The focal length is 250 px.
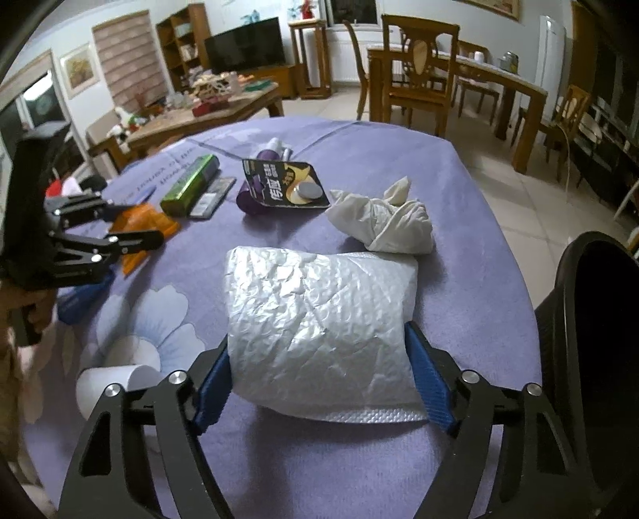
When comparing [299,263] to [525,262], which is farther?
[525,262]

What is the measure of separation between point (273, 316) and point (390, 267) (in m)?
0.062

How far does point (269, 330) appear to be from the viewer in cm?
9.2

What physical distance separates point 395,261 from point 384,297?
32 millimetres

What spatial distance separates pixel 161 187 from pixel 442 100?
1.584 m

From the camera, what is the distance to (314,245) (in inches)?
6.34

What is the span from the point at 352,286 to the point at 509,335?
0.097 metres

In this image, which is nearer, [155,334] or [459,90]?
[155,334]

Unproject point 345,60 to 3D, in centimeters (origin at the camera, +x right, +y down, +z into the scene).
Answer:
(30.7, -264.4, 230.8)

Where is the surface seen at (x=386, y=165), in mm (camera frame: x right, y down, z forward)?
(60, -93, 207)

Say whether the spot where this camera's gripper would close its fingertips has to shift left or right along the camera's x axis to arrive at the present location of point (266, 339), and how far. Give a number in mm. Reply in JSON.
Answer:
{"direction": "left", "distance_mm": 22}

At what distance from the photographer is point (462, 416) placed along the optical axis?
5.5 centimetres

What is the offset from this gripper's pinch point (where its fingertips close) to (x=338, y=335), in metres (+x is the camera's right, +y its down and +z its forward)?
(0.006, -0.010, -0.035)

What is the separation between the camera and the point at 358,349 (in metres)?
0.095

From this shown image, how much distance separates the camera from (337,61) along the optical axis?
2346 millimetres

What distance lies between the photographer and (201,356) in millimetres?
85

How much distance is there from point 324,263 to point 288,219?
77 mm

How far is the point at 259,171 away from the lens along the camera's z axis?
182 millimetres

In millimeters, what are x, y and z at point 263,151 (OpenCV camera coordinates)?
(-54, -107, 207)

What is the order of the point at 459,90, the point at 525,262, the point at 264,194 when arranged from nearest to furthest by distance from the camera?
the point at 264,194 < the point at 525,262 < the point at 459,90

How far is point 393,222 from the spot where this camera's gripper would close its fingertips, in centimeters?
7.2

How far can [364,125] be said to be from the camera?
260 millimetres

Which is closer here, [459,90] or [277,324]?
[277,324]

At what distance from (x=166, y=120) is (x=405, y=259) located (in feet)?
7.491

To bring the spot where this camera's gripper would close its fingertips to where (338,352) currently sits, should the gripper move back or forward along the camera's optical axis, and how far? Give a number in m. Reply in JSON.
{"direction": "back", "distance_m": 0.036}

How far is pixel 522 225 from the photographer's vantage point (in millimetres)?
1098

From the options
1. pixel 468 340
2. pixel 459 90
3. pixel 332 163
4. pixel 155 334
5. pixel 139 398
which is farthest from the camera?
pixel 459 90
